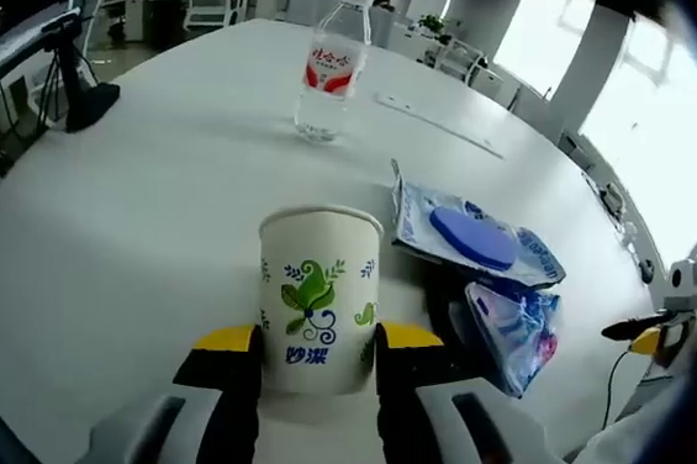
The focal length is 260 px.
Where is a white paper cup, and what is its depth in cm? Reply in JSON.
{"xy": [317, 310], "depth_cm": 9.5}
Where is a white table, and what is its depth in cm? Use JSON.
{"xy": [138, 214], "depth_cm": 17.3}
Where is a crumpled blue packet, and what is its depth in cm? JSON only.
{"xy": [517, 321], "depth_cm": 12.6}
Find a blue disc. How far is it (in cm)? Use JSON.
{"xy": [474, 236], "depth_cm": 21.1}
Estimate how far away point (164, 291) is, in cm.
14.3
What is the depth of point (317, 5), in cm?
80.6
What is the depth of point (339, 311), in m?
0.096
